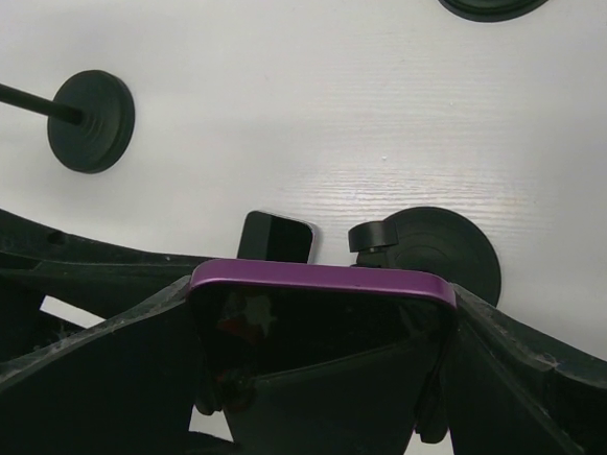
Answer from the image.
<question>Which is at less depth: pixel 287,317 or pixel 559,321?</question>
<answer>Pixel 287,317.</answer>
<question>How far is pixel 78,82 from me, looking through this camera?</question>
<answer>It's about 49.8cm away.</answer>
<question>Guess how far pixel 429,97 is from the lens.</question>
<answer>Roughly 36.2cm from the viewpoint.</answer>
<question>how far apart pixel 429,97 and pixel 549,40</question>
<answer>Estimated: 9.6cm.</answer>
<question>is pixel 279,289 behind pixel 508,56 depth-wise</question>
<answer>no</answer>
<question>Tell me if pixel 549,40 is nearer to the camera than 10cm.</question>
<answer>no</answer>
